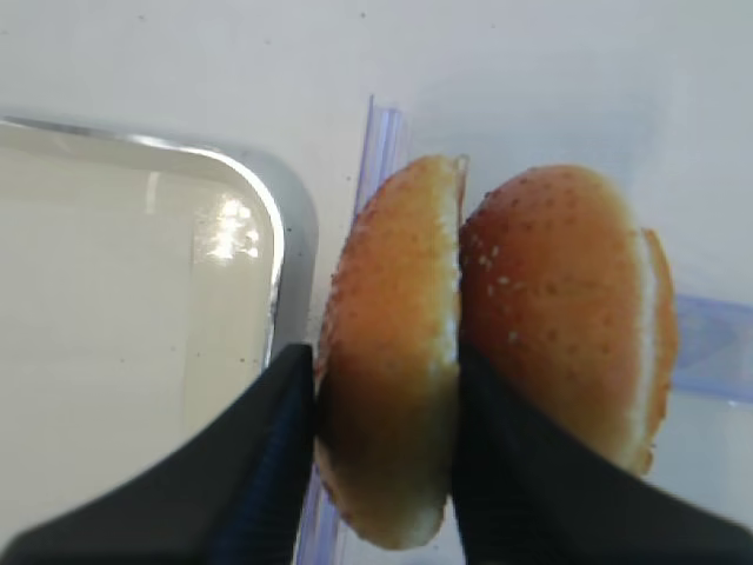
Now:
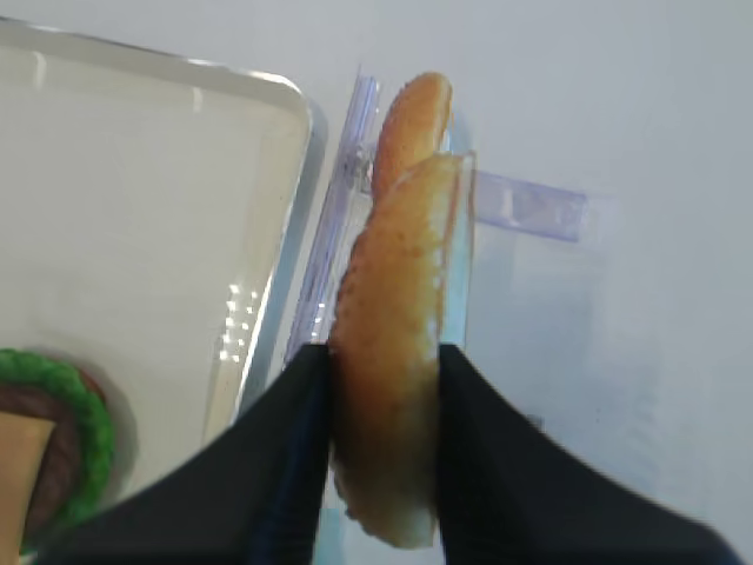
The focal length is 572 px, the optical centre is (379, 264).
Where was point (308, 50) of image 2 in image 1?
[261, 62]
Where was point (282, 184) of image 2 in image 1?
[242, 333]
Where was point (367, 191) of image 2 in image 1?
hidden
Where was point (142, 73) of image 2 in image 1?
out of view
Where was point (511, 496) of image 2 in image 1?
on the gripper
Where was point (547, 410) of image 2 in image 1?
out of view
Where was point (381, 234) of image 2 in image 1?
moved
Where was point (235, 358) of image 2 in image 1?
out of view
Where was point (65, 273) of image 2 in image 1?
out of view
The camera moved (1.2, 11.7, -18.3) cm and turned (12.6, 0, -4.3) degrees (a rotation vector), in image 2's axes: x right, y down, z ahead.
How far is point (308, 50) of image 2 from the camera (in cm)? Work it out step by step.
In image 1: (261, 62)
Lens distortion: small
Corrected for the turn = (261, 62) rotated by (-12.6, 0, 4.3) degrees = (277, 187)
Shift in y = 187 − 50 = 137 px
Pixels from centre = 187 − 264 = -77 px
Depth = (focal length × move down − pixels from centre × move ahead) / shift = (572 × 11.7 − (-77) × (-18.3)) / 137 = (6692.4 − 1409.1) / 137 = 5283.3 / 137 = 38.6 cm
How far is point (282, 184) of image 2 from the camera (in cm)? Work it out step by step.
In image 1: (242, 333)
Lens distortion: small
Corrected for the turn = (242, 333) rotated by (-12.6, 0, 4.3) degrees = (225, 455)
Shift in y = 455 − 184 = 271 px
Pixels from centre = 455 − 264 = 191 px
Depth = (focal length × move down − pixels from centre × move ahead) / shift = (572 × 11.7 − 191 × (-18.3)) / 271 = (6692.4 − (-3495.3)) / 271 = 10187.7 / 271 = 37.6 cm
